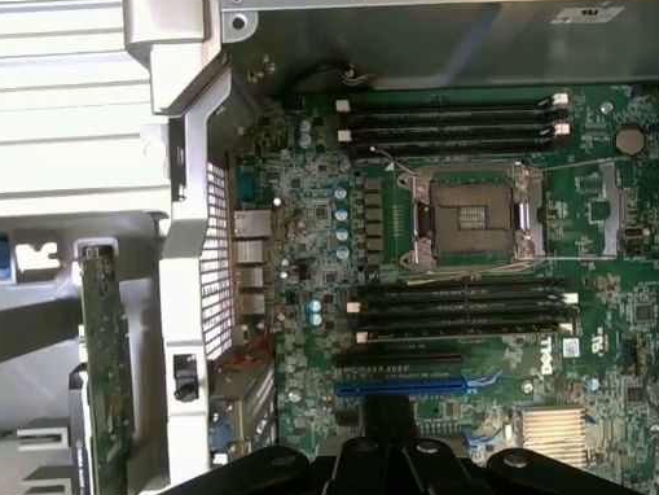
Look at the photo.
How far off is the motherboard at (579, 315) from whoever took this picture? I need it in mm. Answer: 350 millimetres
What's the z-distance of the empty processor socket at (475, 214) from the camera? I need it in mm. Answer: 351 millimetres
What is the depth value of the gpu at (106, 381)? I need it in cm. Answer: 32.2 centimetres
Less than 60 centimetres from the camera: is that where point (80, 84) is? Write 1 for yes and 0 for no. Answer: 1
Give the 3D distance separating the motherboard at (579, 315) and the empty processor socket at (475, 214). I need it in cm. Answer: 10.2 centimetres
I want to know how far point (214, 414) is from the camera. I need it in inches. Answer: 9.7 inches
